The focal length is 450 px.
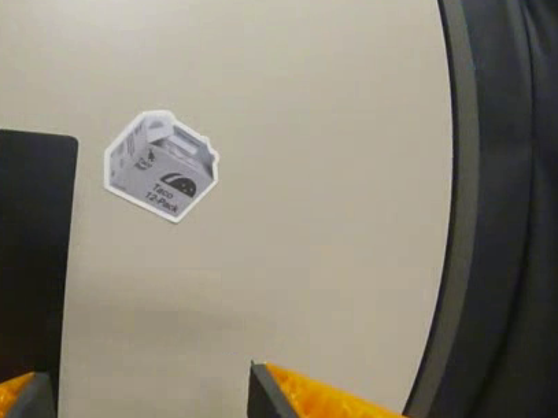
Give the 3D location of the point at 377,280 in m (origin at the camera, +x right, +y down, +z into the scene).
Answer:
(0.054, 0.042, 0.226)

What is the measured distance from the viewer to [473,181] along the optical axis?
0.24m

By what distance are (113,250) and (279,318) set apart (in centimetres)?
9.2

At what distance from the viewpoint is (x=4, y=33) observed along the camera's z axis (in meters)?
0.18

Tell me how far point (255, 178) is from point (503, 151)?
3.110 feet

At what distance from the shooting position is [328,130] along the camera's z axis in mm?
219

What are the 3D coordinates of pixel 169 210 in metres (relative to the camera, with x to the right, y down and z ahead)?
(-0.052, 0.001, 0.202)

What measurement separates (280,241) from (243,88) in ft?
0.29

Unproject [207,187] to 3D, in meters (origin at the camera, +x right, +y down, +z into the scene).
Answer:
(-0.034, -0.012, 0.206)

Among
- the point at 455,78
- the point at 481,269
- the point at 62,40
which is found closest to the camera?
the point at 62,40

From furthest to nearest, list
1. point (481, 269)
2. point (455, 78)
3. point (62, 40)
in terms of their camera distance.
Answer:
point (481, 269) → point (455, 78) → point (62, 40)

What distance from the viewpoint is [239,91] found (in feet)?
0.69

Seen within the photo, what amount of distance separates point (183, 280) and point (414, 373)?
151 millimetres

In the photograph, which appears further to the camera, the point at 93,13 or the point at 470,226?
the point at 470,226

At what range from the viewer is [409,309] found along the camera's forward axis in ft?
0.76

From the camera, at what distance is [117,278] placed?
0.649 feet

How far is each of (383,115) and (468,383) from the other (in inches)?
40.82

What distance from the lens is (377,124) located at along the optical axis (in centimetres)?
22.5

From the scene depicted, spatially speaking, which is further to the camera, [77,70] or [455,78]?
[455,78]

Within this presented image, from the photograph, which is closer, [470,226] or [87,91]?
[87,91]

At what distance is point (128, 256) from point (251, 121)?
0.317ft

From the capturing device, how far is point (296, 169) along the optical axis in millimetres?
216

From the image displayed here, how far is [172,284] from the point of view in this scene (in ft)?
0.67
